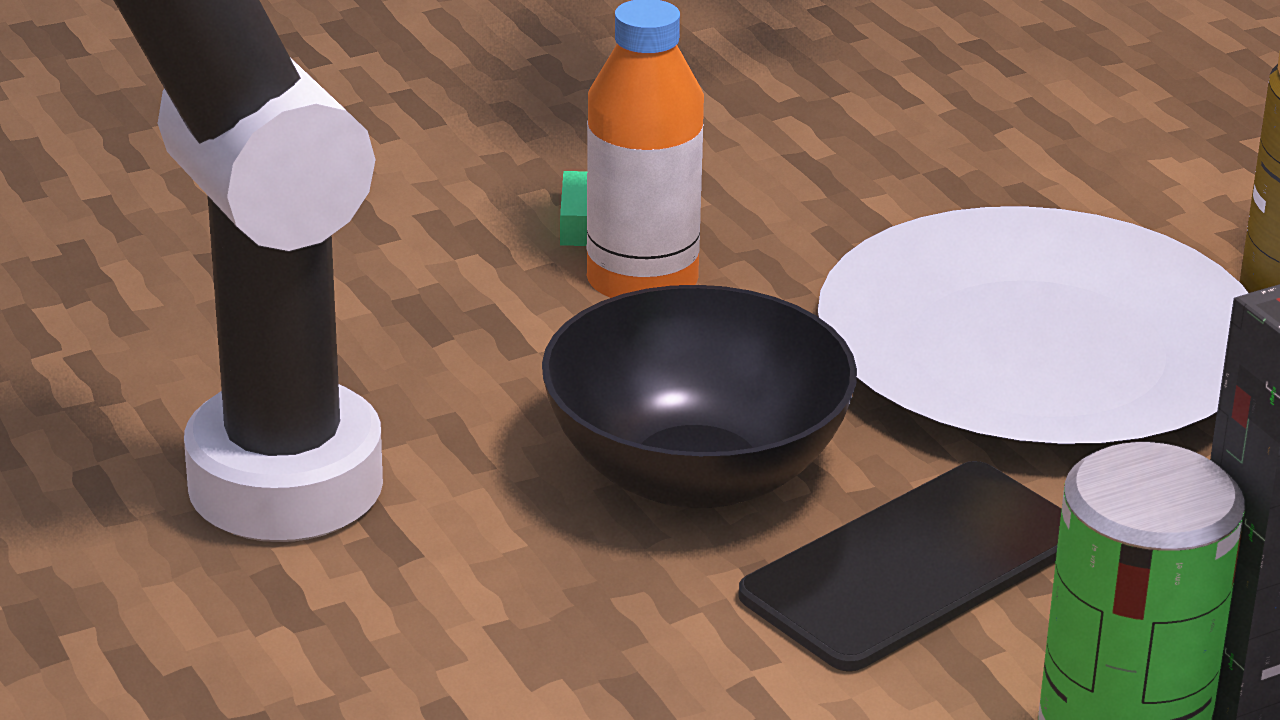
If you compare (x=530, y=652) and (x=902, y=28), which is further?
(x=902, y=28)

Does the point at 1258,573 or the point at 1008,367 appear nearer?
the point at 1258,573

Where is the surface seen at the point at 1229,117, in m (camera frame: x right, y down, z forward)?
(0.317, -0.130, 1.601)

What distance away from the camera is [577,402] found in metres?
1.314

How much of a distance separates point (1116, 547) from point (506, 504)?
0.314 m

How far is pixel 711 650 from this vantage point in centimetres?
120.7

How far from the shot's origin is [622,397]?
4.384 ft

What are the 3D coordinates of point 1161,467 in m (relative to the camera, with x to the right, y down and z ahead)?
(0.194, 0.040, 1.107)

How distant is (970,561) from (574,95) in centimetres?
46.3

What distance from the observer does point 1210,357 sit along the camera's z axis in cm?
137.7

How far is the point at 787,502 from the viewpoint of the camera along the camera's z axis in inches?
50.97

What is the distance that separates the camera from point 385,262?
57.47 inches

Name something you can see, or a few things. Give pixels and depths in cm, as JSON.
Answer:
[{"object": "plate", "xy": [1035, 323], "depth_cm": 141.4}, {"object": "bottle", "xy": [644, 157], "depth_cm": 138.8}]

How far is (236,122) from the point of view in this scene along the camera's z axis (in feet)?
3.821

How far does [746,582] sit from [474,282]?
279 millimetres

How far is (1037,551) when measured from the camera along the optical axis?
1.254 meters

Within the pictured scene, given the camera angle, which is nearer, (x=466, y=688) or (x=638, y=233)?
(x=466, y=688)

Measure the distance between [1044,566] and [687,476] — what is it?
0.156 metres
